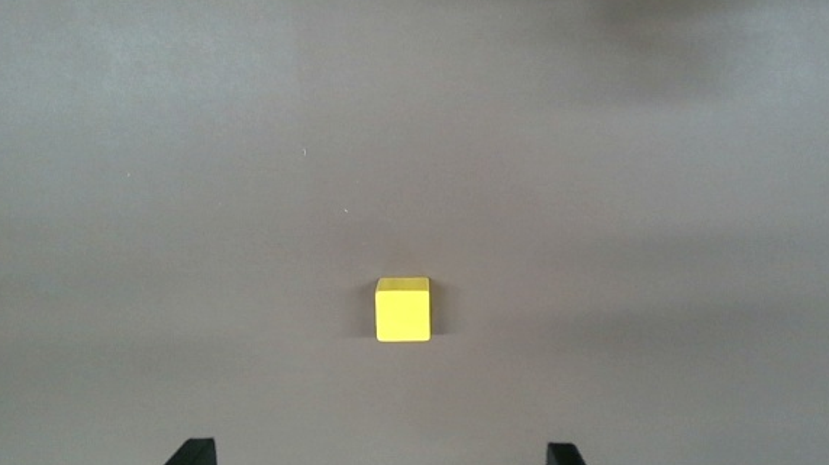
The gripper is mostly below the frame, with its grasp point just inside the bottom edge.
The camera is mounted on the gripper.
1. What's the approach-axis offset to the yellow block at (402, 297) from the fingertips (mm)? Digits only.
351
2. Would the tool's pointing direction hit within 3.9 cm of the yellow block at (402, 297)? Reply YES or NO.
YES.
